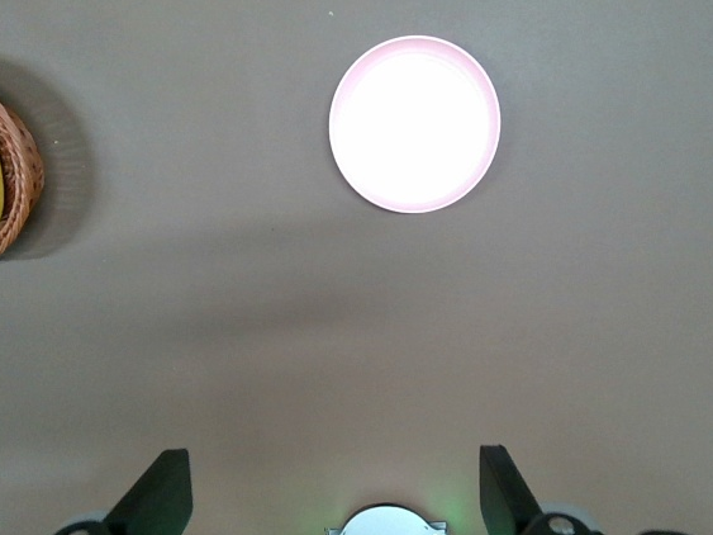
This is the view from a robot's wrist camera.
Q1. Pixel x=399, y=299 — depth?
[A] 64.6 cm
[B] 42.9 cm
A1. [A]

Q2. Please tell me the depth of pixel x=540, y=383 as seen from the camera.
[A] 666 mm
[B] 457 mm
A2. [A]

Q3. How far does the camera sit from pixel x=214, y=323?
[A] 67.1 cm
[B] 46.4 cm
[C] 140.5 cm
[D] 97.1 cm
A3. [A]

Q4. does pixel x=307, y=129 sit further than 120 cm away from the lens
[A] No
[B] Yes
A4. [A]

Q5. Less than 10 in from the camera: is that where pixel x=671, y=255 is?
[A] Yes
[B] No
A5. [B]

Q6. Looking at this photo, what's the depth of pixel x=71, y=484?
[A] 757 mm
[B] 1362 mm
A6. [A]

